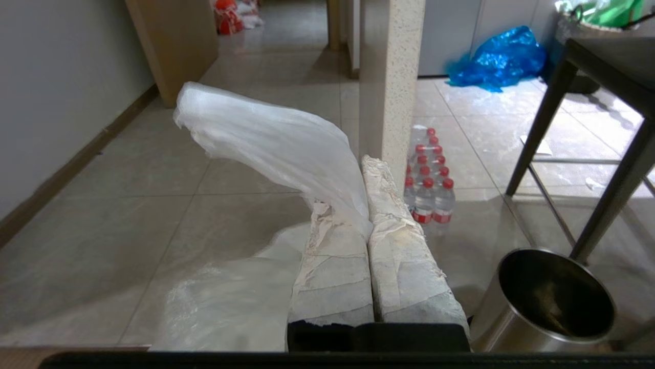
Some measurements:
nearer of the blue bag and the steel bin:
The steel bin
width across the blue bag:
0.32 m
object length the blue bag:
0.63 m
